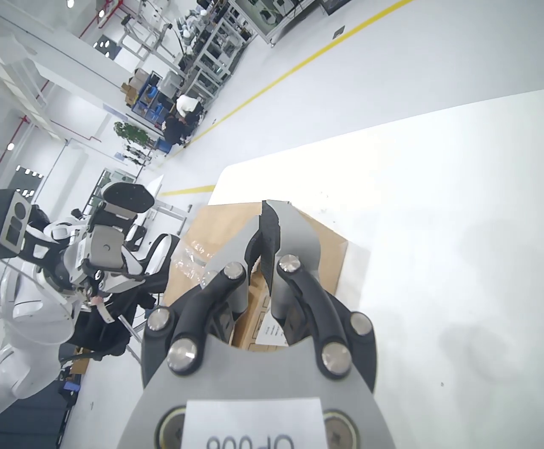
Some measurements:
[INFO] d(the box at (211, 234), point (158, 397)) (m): 0.35
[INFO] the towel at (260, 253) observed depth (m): no towel in this image
